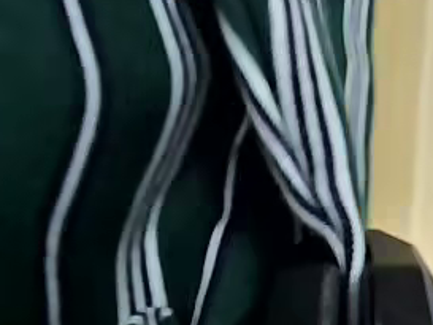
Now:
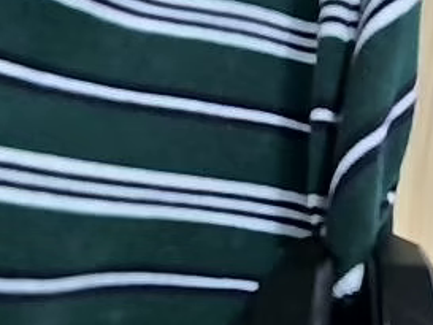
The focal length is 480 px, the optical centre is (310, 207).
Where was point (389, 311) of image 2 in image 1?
on the gripper
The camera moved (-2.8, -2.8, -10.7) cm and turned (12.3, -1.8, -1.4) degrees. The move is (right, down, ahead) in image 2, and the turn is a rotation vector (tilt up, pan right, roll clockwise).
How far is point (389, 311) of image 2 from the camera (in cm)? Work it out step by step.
Same point in image 1: it moves with the camera, so can't triangulate
Estimated depth ~ 6.6 cm
